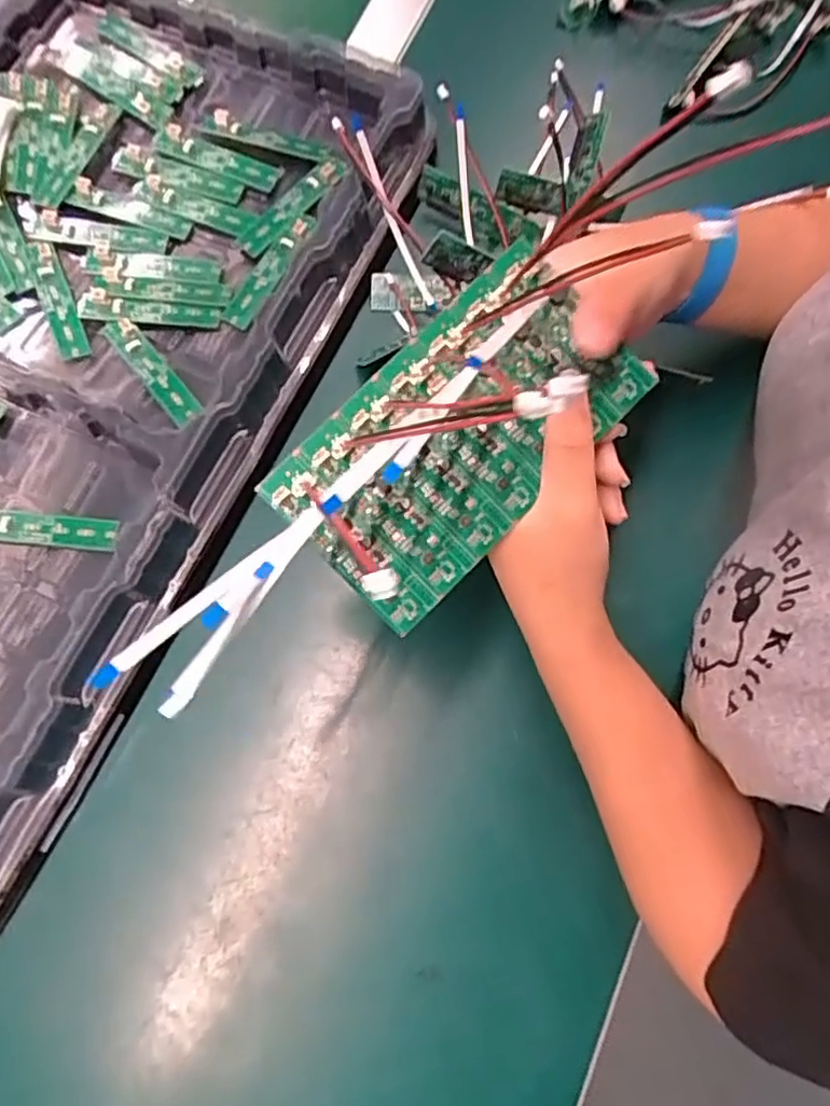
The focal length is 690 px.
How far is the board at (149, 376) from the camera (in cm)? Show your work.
Edges: (113, 321), (191, 420)
Physical size ~ 7.3 cm
Size in pixels = sqrt((191 - 113)**2 + (420 - 321)**2) = 126 px
Depth = focal length * physical size / size in pixels = 690 * 7.3 / 126 = 40.0 cm
